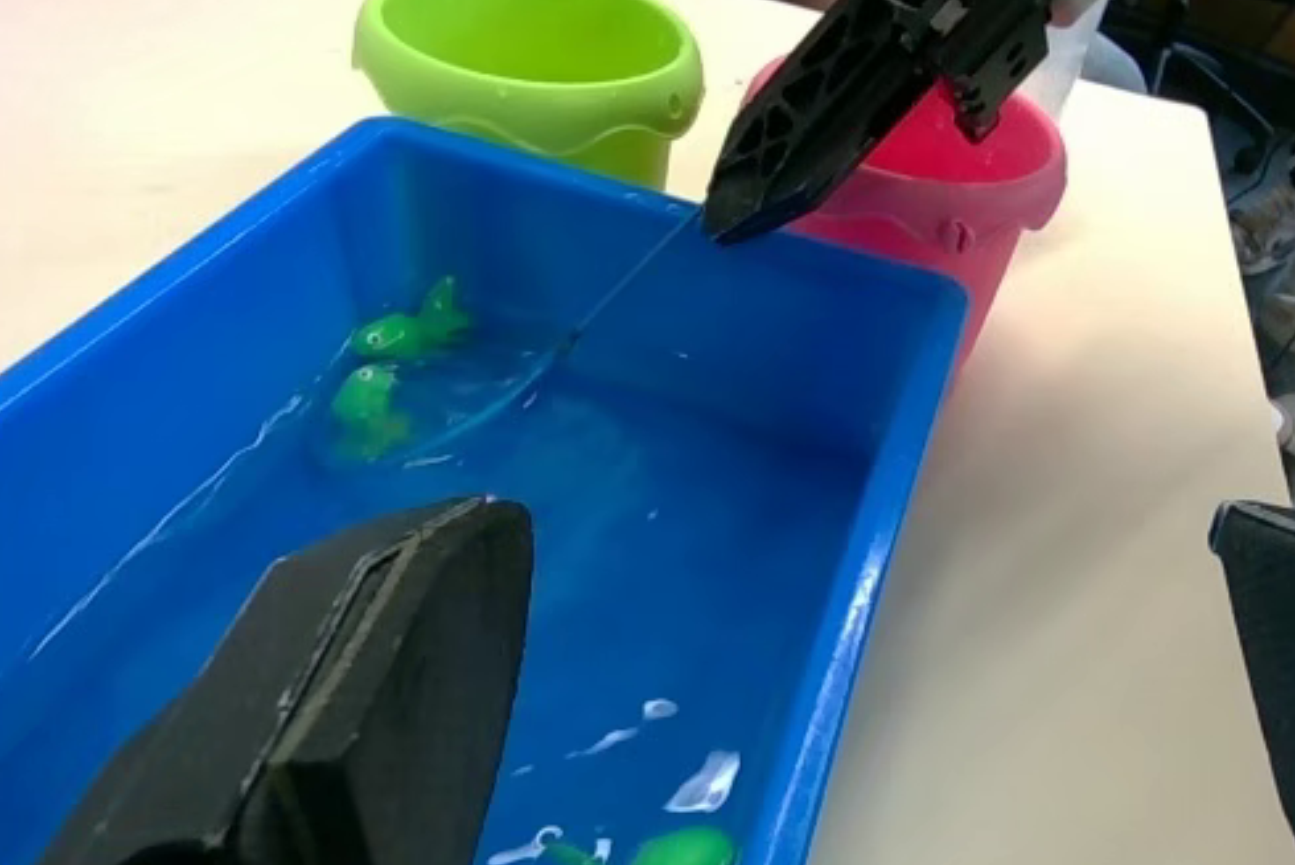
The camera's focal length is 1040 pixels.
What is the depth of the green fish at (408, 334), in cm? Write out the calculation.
Physical size ≈ 3.2 cm
Edges: (372, 356), (456, 305)
Size in pixels = sqrt((456 - 372)^2 + (356 - 305)^2) = 98 px
Depth = focal length * physical size / size in pixels = 1040 * 3.2 / 98 = 34.0 cm
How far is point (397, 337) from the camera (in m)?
0.32
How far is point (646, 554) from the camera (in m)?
0.29
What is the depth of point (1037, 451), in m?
0.38
